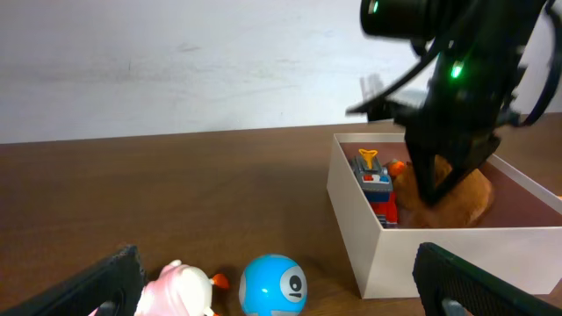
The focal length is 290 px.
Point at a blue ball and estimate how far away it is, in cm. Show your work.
Pixel: (272, 292)
Endpoints: (240, 285), (306, 285)
Span in the image = 306 - 240 = 66 px
True span ≈ 5.5 cm
Depth = focal length · true span / span in the image = 290 · 5.5 / 66 = 24.2 cm
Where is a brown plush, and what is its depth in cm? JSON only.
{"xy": [457, 211], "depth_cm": 29.8}
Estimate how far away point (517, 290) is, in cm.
6.3
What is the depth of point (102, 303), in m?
0.074
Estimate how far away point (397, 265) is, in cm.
24.6
